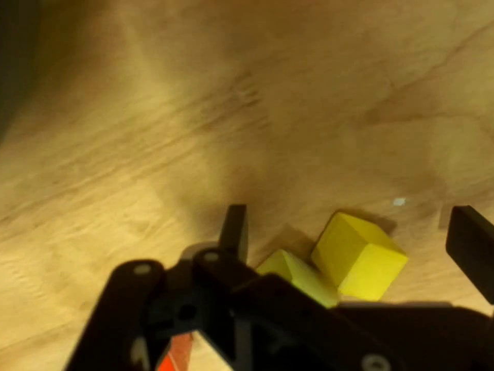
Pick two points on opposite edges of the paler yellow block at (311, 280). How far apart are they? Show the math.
Real size ≈ 3.5 cm
Endpoints: (267, 258), (338, 294)
Size in the image = √((338 - 267)² + (294 - 258)²) = 80 px
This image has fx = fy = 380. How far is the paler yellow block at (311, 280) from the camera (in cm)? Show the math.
Depth = focal length · real size / size in the image = 380 · 3.5 / 80 = 16.6 cm
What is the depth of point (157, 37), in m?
0.125
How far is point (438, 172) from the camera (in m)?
0.157
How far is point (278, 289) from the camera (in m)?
0.092
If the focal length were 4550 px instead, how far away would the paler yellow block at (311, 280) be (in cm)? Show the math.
Depth = focal length · real size / size in the image = 4550 · 3.5 / 80 = 199.1 cm
